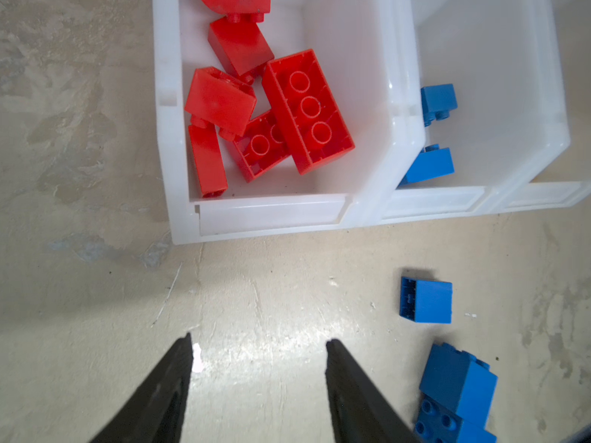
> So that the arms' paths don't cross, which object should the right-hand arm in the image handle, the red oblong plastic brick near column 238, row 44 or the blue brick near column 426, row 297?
the blue brick
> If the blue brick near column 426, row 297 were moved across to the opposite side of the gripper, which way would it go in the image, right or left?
left
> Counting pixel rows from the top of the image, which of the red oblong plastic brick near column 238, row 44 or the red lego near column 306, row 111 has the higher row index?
the red lego
